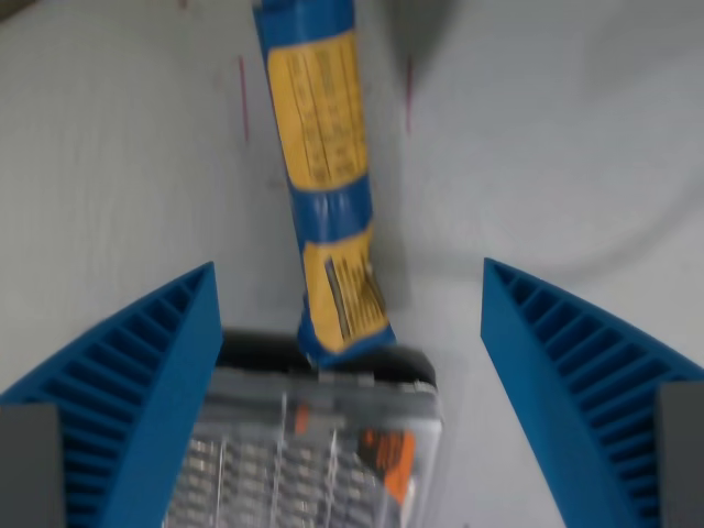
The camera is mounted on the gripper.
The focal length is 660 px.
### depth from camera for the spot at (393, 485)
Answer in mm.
310 millimetres

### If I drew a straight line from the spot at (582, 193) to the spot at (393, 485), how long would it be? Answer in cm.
16 centimetres

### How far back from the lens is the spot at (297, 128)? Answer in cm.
23 centimetres

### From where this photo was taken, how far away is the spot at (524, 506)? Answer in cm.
35 centimetres

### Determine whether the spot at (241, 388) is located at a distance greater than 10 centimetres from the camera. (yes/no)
yes

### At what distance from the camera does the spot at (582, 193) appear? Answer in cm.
28 centimetres

